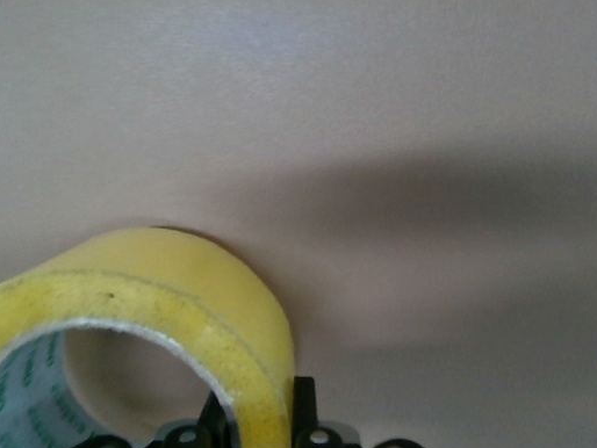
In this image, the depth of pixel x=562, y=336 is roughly sixteen centimetres.
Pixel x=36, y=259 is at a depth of eighteen centimetres.
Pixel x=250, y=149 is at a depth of sixteen centimetres.
